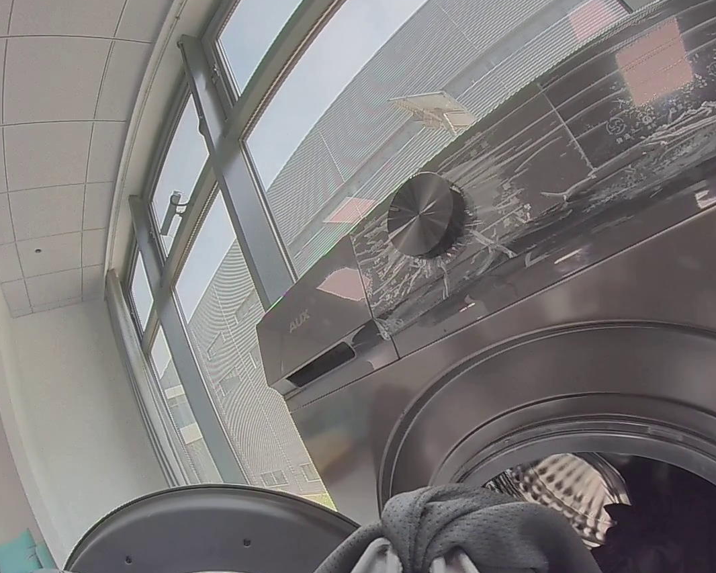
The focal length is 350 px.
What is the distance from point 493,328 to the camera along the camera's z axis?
0.22m

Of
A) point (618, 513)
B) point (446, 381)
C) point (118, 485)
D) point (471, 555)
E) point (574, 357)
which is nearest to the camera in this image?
point (471, 555)

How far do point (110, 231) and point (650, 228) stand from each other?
12.557 ft

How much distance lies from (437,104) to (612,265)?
97.5cm

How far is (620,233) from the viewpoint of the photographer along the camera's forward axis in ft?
0.53

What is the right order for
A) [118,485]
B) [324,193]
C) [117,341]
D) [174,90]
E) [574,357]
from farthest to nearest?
[117,341], [118,485], [174,90], [324,193], [574,357]

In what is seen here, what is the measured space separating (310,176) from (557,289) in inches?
52.53

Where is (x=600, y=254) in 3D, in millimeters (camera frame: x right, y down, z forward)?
(134, -23, 169)

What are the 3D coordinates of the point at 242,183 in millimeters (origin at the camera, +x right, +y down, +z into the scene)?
(-530, -479, 1587)

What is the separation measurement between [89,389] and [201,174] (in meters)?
2.70

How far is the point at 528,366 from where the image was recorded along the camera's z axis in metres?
0.21

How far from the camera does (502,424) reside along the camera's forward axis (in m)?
0.23

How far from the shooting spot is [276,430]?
177.8cm

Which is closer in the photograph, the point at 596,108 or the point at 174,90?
the point at 596,108

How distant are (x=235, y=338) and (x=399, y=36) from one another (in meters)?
1.68

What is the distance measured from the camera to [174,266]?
245.6cm

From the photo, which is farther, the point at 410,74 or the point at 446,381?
the point at 410,74

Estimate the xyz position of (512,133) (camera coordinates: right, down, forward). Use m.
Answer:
(0.094, -0.100, 0.202)

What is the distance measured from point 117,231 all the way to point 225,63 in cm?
213.7

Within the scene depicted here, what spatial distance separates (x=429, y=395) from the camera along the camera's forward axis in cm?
26.8

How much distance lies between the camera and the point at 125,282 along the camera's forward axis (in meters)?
3.60

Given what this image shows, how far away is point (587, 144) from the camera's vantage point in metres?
0.17

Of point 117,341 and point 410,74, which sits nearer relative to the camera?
point 410,74
